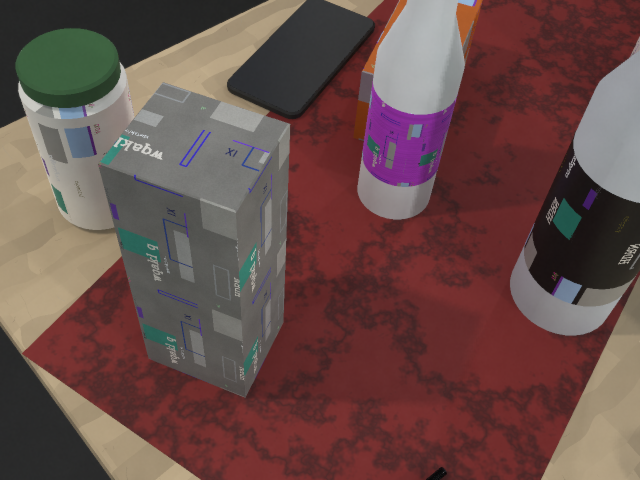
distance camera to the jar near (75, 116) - 49.0 cm
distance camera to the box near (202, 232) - 37.8 cm
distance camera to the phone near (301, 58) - 70.9 cm
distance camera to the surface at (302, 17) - 74.5 cm
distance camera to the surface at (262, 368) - 52.7 cm
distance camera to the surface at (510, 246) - 60.2 cm
